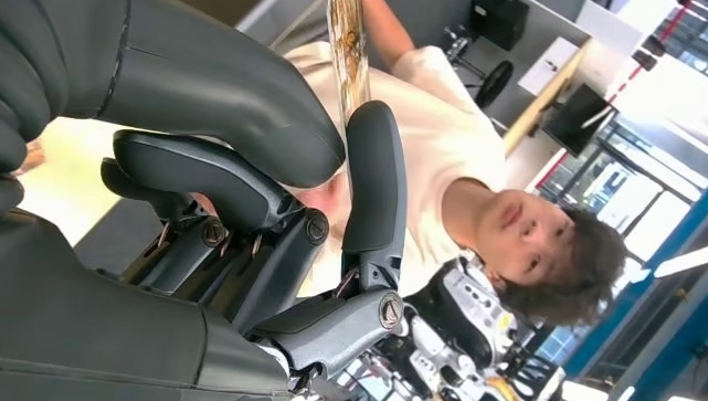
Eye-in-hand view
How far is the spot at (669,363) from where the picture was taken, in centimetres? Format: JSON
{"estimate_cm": 370.6}
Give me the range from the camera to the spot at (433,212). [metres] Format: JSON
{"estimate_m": 0.846}
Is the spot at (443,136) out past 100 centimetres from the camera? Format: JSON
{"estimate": false}
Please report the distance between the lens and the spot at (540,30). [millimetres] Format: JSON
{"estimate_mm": 2979}
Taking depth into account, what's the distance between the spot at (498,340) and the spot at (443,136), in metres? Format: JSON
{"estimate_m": 1.242}
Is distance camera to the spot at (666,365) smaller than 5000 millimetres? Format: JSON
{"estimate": true}
